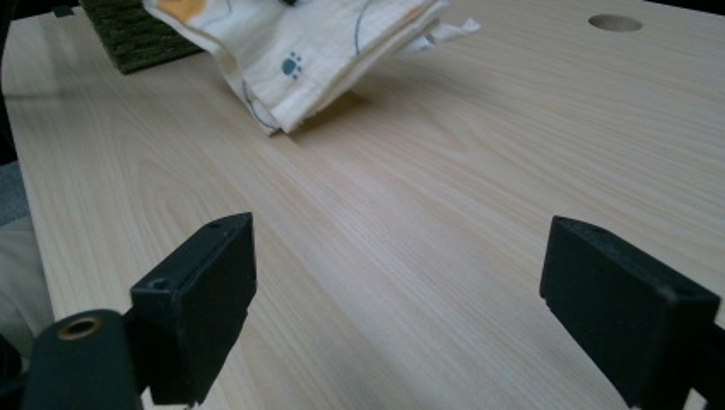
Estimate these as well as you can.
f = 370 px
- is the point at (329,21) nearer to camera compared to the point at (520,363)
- no
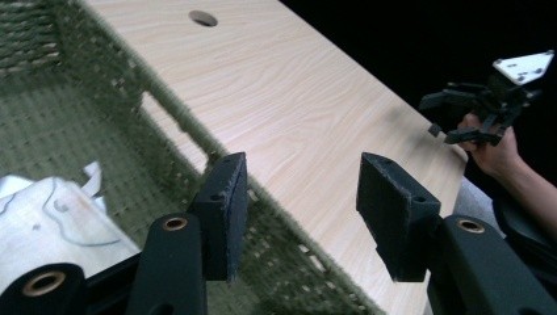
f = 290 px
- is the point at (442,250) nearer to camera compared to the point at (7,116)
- yes
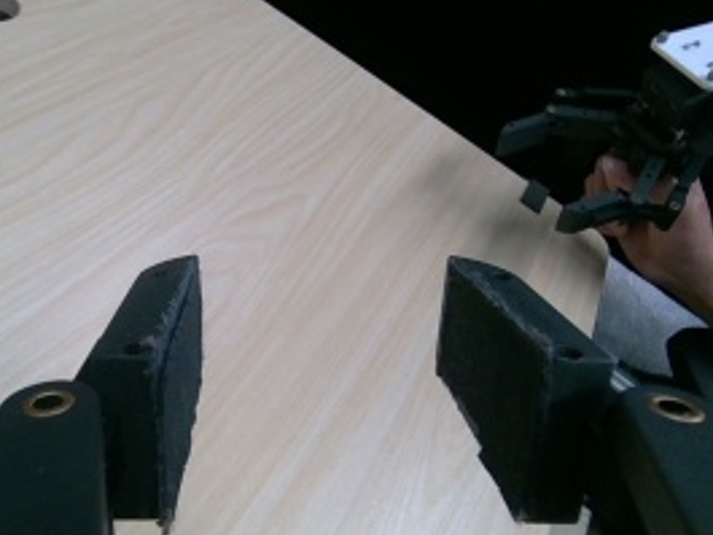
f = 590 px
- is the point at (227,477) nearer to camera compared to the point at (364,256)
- yes
